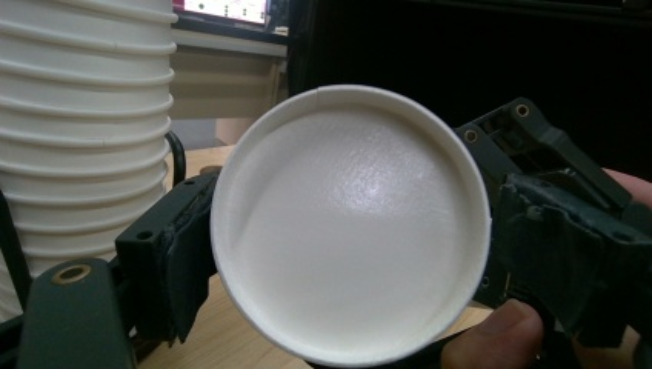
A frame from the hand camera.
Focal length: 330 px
est. distance the surface at 231,277 to the surface at 557,202:
78 mm
depth of the surface at 231,277:
76 mm
the surface at 371,279 distance from the surface at 379,157:
30 mm
the surface at 182,203 camera range:
79 mm
